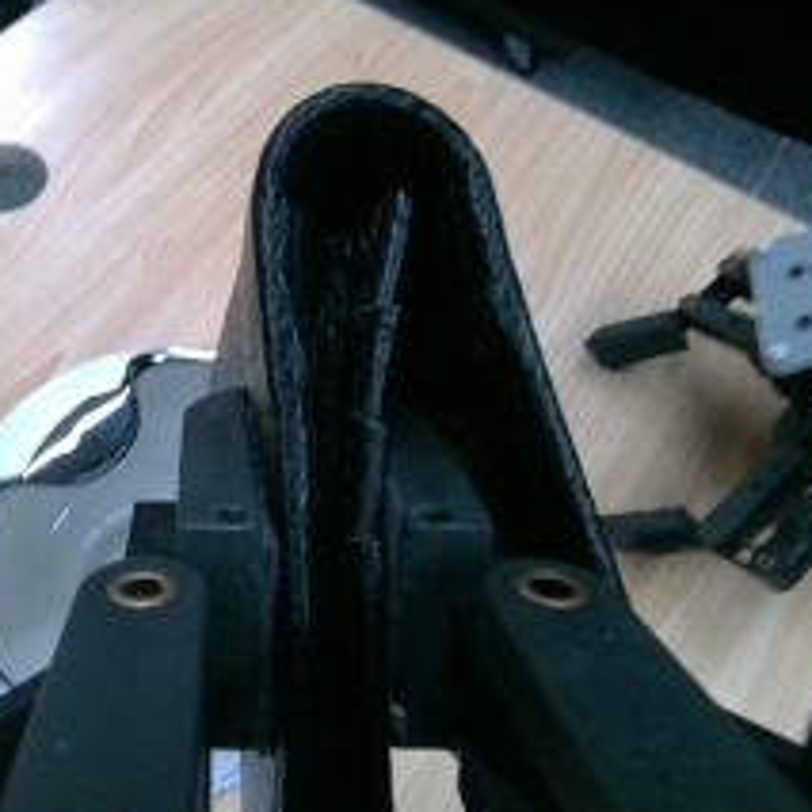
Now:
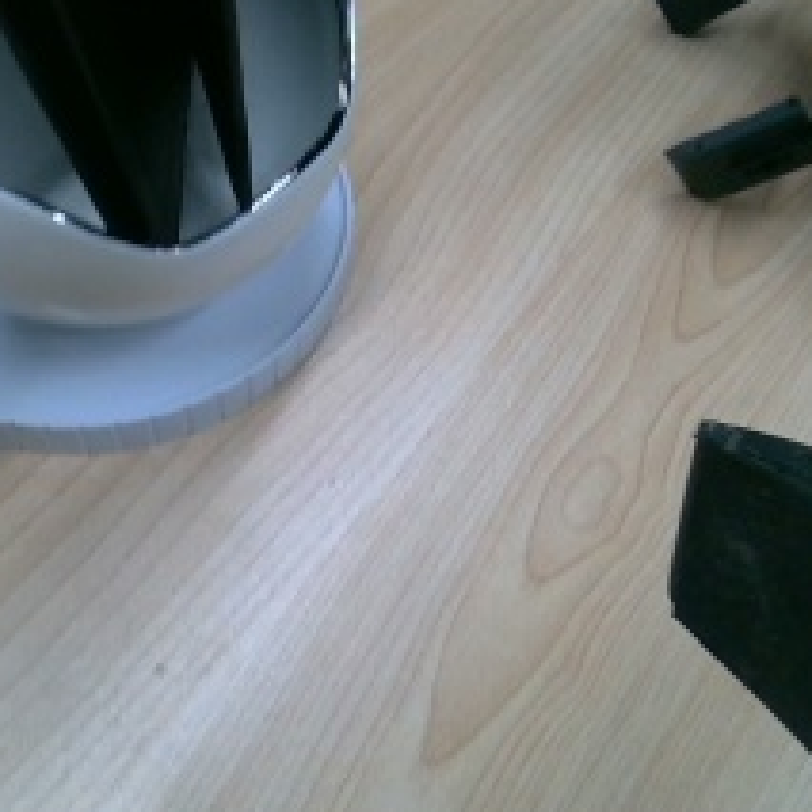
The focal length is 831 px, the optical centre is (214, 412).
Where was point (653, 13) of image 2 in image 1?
[590, 342]
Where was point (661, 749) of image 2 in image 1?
out of view
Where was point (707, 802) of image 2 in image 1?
out of view
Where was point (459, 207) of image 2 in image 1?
hidden
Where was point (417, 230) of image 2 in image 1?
hidden
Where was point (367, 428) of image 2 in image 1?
hidden
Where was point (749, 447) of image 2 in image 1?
on the gripper
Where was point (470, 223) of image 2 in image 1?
hidden
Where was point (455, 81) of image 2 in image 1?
hidden
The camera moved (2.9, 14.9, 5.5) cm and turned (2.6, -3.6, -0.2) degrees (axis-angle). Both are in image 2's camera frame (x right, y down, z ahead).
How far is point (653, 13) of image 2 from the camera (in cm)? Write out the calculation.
In image 1: (590, 342)
Lens distortion: small
Without the rotation = (590, 342) rotated by (-2.6, 3.6, 0.2) degrees = (654, 380)
Shift in y = 380 - 13 = 367 px
Pixels from centre = 380 - 412 = -32 px
Depth = (focal length * move down - pixels from centre * move ahead) / shift = (831 * 14.9 - (-32) * 5.5) / 367 = (12381.9 - (-176)) / 367 = 12557.9 / 367 = 34.2 cm
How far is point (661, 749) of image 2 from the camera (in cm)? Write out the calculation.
In image 1: out of view, so can't triangulate
Depth by eye: about 19.6 cm
